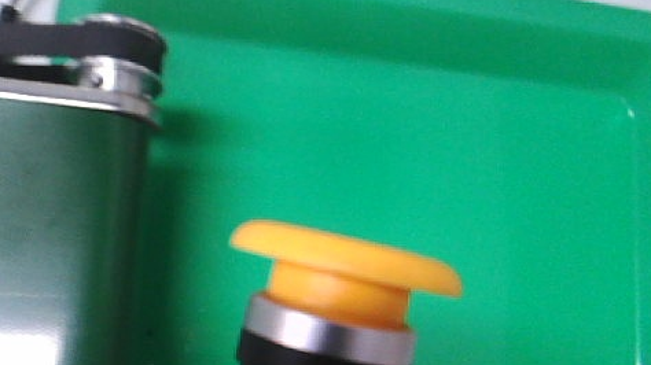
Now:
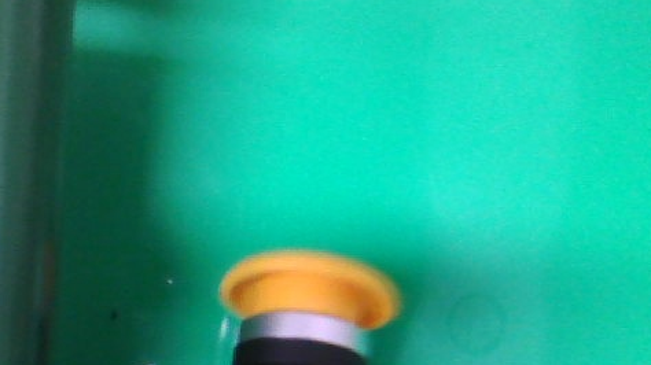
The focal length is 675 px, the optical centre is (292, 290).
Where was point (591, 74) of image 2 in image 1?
[466, 174]
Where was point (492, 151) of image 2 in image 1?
[402, 224]
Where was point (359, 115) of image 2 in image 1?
[313, 202]
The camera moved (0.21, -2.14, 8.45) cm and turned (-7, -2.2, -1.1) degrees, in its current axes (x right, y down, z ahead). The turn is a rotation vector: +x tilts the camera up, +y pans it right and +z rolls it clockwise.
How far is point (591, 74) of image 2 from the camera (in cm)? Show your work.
Match in image 1: (466, 174)
Lens distortion: small
Corrected for the turn = (466, 174) rotated by (7, 2.2, 1.1) degrees = (503, 89)
Parallax in x = 503 - 591 = -88 px
Pixels from centre = 503 - 292 = 211 px
Depth = (focal length * move right - pixels from centre * move ahead) / parallax = (675 * 0.21 - 211 * 8.45) / (-88) = (141.75 - 1782.95) / (-88) = -1641.2 / (-88) = 18.7 cm
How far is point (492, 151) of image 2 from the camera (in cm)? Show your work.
Match in image 1: (402, 224)
Lens distortion: small
Corrected for the turn = (402, 224) rotated by (7, 2.2, 1.1) degrees = (433, 141)
Parallax in x = 433 - 492 = -59 px
Pixels from centre = 433 - 292 = 141 px
Depth = (focal length * move right - pixels from centre * move ahead) / parallax = (675 * 0.21 - 141 * 8.45) / (-59) = (141.75 - 1191.45) / (-59) = -1049.7 / (-59) = 17.8 cm
